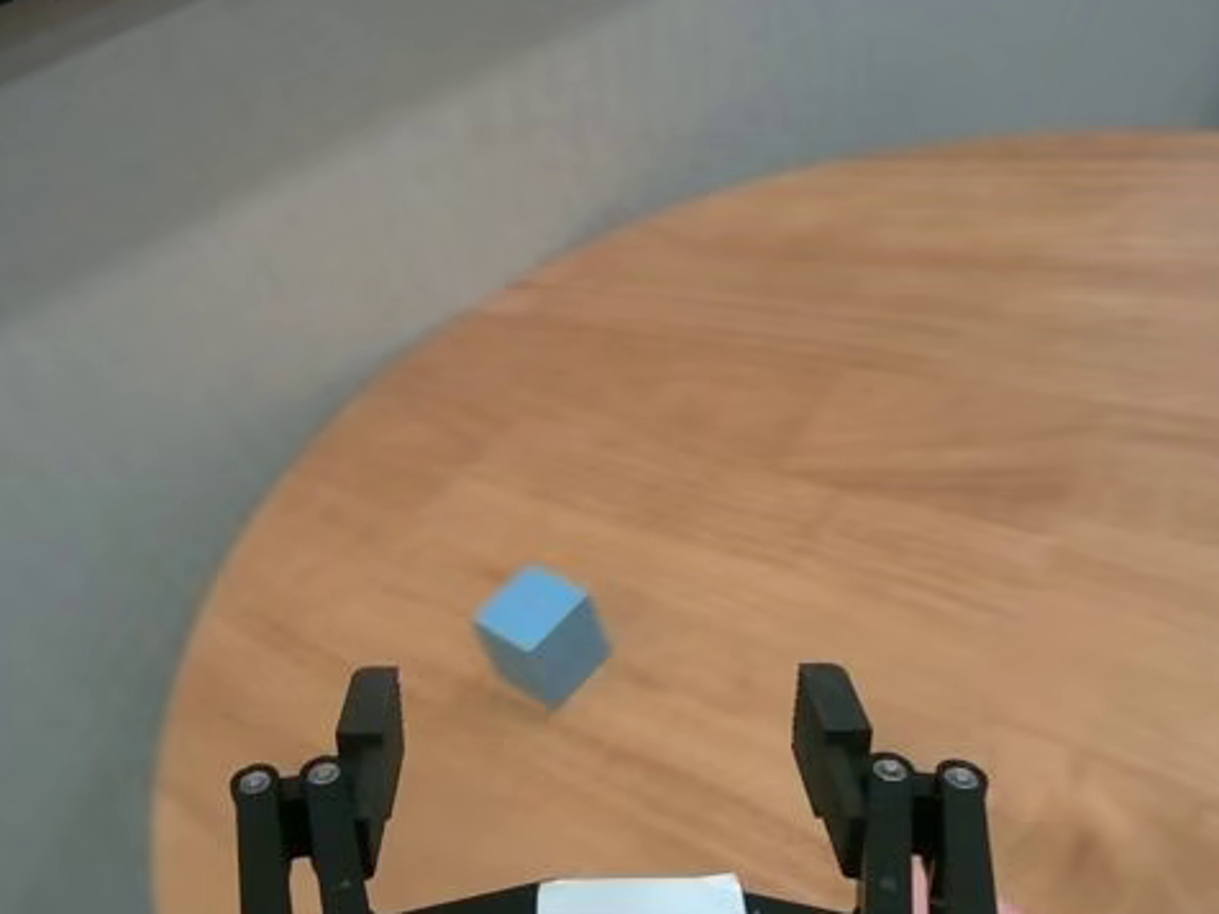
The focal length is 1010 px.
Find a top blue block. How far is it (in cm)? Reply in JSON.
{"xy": [531, 605], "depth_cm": 33.7}
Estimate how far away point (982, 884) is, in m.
0.126
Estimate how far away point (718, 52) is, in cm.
64.7
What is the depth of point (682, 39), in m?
0.627
